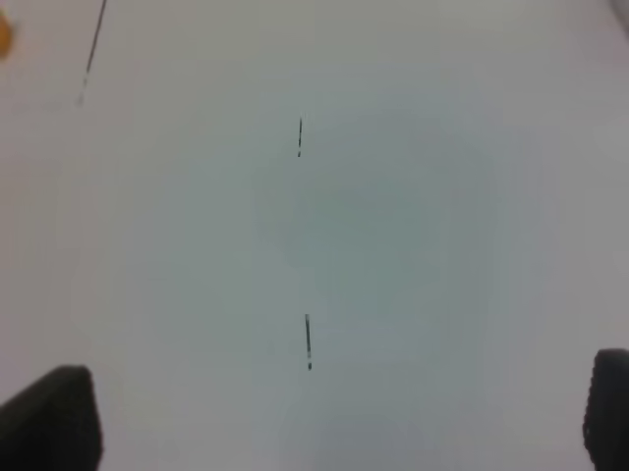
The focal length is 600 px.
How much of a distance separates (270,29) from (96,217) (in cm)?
26.1

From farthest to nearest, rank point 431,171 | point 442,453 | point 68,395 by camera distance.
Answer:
point 431,171, point 442,453, point 68,395

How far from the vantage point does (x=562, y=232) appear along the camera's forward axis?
1.459 ft

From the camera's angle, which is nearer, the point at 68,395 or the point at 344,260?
the point at 68,395

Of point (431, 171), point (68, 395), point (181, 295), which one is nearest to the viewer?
point (68, 395)

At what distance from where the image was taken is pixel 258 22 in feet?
1.942

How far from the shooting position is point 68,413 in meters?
0.106

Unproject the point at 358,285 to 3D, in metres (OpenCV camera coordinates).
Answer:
(0.029, 0.034, 0.416)

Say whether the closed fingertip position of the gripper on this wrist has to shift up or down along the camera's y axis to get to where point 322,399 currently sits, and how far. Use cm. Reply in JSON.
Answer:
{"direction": "down", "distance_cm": 7.0}

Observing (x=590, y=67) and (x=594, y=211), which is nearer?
(x=594, y=211)

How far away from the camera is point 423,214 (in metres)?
0.453

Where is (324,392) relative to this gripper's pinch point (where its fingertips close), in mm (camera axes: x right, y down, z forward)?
(3, 67, 250)

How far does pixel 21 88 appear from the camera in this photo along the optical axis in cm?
53.1

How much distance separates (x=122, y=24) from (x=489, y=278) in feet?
1.391

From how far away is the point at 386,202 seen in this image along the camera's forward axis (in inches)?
18.12

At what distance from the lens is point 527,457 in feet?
1.141

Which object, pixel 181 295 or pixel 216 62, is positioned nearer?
pixel 181 295

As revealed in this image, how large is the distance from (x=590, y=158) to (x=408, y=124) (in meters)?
0.148

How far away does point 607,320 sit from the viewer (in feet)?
1.318

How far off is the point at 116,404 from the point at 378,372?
161 millimetres

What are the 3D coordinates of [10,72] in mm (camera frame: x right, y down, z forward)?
(-276, -148, 544)

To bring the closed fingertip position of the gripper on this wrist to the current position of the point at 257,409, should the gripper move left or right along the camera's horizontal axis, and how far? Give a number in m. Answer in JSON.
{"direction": "left", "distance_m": 0.038}

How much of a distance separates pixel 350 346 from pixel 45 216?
0.810 ft

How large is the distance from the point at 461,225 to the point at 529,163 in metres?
0.089

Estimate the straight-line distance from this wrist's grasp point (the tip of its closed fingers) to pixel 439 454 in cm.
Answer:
25.7

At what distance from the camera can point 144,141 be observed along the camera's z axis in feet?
1.626

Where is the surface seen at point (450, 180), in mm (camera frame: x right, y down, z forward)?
(106, -45, 474)
